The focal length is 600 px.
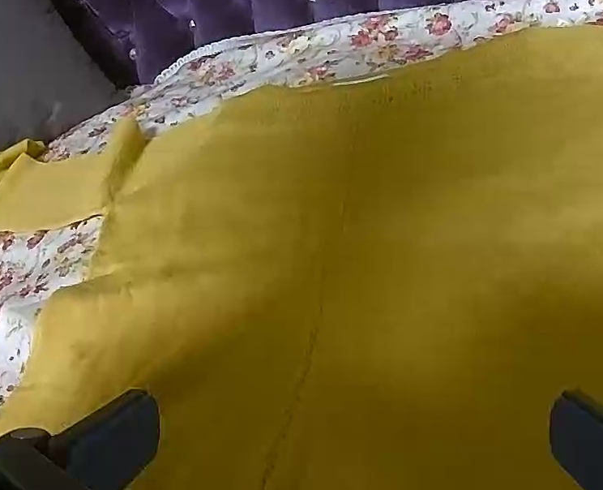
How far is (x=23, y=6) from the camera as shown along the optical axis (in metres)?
0.71

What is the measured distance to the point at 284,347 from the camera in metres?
0.30

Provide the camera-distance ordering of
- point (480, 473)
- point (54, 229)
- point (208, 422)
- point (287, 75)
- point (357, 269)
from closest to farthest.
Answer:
point (480, 473)
point (208, 422)
point (357, 269)
point (54, 229)
point (287, 75)

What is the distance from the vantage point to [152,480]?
25.2 centimetres

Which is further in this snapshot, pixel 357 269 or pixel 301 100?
pixel 301 100

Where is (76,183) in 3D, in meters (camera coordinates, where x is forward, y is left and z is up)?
(0.590, 0.231, 0.063)

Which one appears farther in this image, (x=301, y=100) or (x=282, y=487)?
(x=301, y=100)

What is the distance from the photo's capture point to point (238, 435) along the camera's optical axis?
26.2cm

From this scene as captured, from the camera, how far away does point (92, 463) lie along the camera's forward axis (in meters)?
0.10

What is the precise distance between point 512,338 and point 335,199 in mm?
171

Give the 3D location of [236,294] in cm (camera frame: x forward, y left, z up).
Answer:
(34.9, 3.8, -2.9)

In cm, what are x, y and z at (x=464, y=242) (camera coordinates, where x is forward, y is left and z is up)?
(31.3, -8.6, 0.1)

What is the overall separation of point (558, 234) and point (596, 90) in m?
0.16

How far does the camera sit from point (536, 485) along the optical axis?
0.646ft

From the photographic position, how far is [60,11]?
0.83 meters

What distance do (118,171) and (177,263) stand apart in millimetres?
192

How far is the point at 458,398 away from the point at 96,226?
1.180ft

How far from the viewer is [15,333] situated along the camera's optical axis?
40.4cm

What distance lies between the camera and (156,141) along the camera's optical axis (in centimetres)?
59.1

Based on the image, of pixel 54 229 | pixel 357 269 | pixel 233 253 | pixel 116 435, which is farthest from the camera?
pixel 54 229

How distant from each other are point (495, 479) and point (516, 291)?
0.10 m

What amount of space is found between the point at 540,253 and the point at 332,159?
0.19 metres
